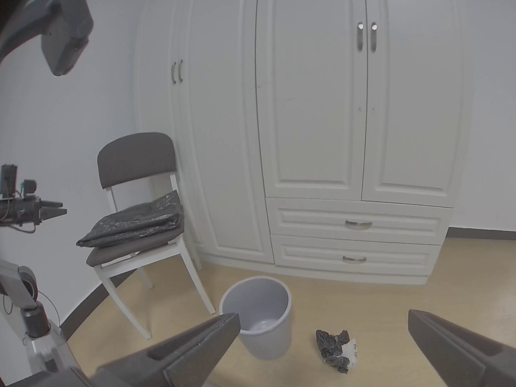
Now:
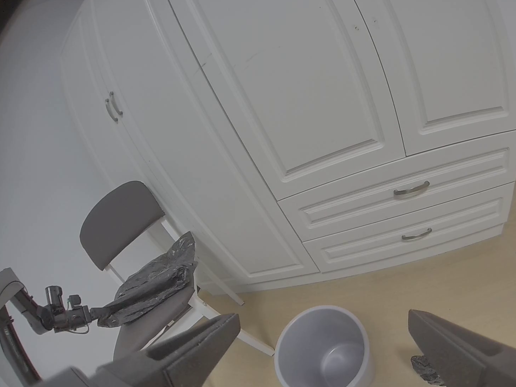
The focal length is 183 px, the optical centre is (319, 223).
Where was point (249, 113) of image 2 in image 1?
[273, 132]
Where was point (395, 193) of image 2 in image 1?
[346, 222]
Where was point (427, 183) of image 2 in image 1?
[371, 223]
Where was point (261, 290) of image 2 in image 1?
[221, 265]
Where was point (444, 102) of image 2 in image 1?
[398, 174]
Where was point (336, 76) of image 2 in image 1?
[335, 134]
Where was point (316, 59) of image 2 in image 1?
[328, 119]
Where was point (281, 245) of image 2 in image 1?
[253, 231]
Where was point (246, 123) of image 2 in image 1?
[268, 138]
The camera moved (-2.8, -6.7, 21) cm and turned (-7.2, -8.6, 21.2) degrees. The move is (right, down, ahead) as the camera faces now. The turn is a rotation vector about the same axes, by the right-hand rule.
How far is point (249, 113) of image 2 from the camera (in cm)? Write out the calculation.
Match in image 1: (273, 132)
Lens distortion: too large to triangulate
Estimated depth ≈ 40.6 cm
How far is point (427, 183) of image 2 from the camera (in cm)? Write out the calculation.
Match in image 1: (371, 223)
Lens distortion: too large to triangulate
Estimated depth ≈ 47.6 cm
